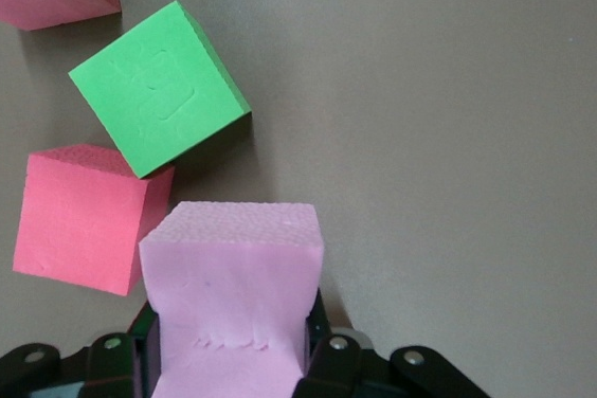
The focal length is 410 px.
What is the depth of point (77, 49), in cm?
24.7
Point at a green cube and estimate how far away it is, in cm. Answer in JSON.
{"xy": [160, 89], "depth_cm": 19.1}
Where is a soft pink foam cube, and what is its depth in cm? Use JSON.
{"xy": [87, 211], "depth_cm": 20.1}
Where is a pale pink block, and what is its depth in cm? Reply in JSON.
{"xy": [231, 269], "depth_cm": 13.6}
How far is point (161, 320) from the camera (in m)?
0.137
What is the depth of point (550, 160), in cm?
25.3
